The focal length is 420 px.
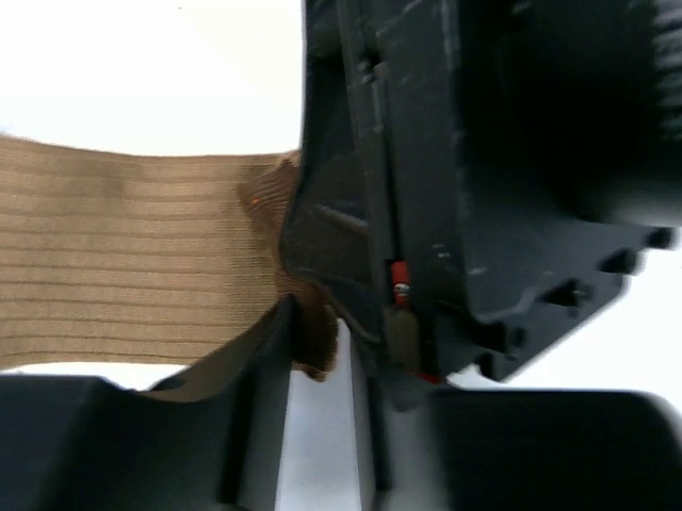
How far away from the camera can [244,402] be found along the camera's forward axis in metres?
0.074

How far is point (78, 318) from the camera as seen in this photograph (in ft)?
0.490

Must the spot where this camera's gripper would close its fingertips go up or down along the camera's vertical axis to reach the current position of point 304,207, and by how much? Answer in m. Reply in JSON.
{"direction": "up", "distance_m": 0.033}

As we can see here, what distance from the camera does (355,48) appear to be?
2.37 inches

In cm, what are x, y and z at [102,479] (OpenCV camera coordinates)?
(-2.1, 2.0, 3.7)

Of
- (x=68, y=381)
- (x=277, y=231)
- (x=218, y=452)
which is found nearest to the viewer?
(x=68, y=381)

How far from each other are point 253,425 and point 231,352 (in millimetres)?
19

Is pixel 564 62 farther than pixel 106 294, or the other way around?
pixel 106 294

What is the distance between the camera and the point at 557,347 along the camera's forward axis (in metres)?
0.188

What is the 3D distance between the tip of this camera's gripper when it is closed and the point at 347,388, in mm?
42

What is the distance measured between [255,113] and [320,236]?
6.9cm

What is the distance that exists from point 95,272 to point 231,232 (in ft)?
0.165

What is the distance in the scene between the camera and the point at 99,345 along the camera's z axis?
151 millimetres

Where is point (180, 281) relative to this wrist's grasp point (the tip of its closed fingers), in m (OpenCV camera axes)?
(-0.053, -0.009, 0.006)

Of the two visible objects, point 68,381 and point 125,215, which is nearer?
point 68,381

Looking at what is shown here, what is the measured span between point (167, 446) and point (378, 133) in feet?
0.161

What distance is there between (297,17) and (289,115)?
38mm

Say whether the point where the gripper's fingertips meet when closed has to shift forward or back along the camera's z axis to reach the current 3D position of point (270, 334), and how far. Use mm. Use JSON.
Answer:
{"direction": "back", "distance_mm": 43}

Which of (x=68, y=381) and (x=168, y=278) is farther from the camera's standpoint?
(x=168, y=278)

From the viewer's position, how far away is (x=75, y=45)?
14.5cm

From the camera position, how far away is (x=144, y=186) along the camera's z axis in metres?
0.152

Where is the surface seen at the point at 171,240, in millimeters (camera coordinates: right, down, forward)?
(-62, -7, 154)

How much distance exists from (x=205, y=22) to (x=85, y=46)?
4.2cm

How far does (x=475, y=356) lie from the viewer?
2.37 inches

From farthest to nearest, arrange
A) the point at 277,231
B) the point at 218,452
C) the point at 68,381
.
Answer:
the point at 277,231 → the point at 218,452 → the point at 68,381

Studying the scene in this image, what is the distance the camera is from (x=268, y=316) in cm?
12.3

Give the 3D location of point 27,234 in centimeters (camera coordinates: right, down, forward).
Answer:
(-11.0, -0.8, 14.5)
